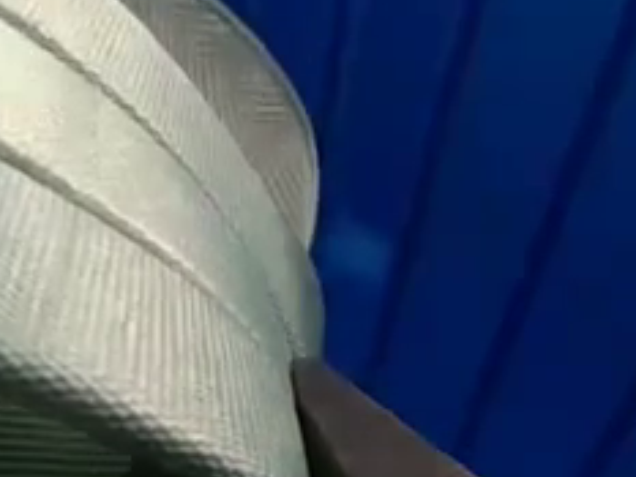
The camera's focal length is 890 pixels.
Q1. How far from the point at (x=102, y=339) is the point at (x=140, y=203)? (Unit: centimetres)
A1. 1.9 cm

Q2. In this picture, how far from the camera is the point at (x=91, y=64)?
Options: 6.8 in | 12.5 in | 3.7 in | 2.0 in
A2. 3.7 in

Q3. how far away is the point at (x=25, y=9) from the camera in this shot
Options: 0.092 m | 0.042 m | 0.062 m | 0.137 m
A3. 0.092 m

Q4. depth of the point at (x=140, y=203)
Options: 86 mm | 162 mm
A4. 86 mm

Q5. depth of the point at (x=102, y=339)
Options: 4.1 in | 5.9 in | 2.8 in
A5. 2.8 in

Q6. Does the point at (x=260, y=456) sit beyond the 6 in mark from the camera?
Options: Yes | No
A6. No

